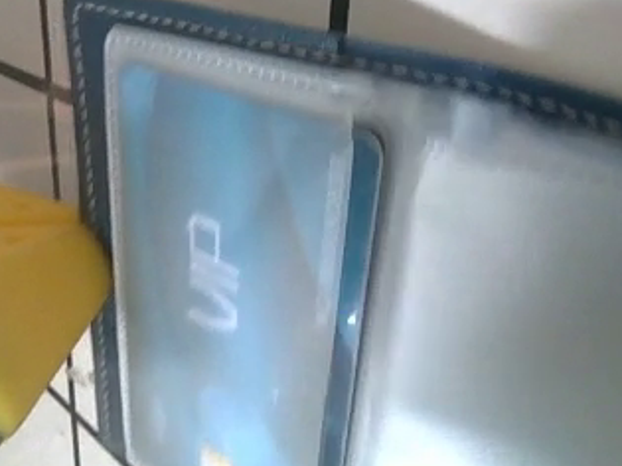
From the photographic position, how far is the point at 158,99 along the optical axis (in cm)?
13.0

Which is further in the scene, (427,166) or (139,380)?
(139,380)

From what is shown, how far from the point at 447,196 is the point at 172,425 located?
8.6cm

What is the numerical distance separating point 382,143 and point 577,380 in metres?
0.039

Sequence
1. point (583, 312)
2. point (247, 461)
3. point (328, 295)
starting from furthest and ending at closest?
point (247, 461) > point (328, 295) > point (583, 312)

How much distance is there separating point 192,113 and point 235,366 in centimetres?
4.5

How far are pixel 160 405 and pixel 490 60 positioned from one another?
0.320 ft

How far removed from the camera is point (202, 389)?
148 millimetres

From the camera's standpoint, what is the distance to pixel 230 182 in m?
0.125

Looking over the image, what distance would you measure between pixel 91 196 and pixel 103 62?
0.028 m

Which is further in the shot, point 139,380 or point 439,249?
point 139,380

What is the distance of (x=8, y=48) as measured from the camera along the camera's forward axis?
211 millimetres

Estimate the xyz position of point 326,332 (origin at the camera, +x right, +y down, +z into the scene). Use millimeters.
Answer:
(2, 16, 120)

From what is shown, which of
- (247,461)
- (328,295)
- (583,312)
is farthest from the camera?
(247,461)

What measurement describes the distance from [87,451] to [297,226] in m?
0.152

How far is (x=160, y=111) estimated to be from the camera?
13.1 cm

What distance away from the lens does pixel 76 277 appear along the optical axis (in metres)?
0.150

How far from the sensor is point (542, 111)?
0.320 feet

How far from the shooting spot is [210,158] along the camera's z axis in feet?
0.415

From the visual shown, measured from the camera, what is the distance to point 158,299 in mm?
147

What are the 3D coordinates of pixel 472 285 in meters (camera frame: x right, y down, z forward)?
(0.021, 0.007, 0.102)

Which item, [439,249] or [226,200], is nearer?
[439,249]

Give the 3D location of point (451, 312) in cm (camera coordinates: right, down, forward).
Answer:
(1.9, 1.1, 10.6)
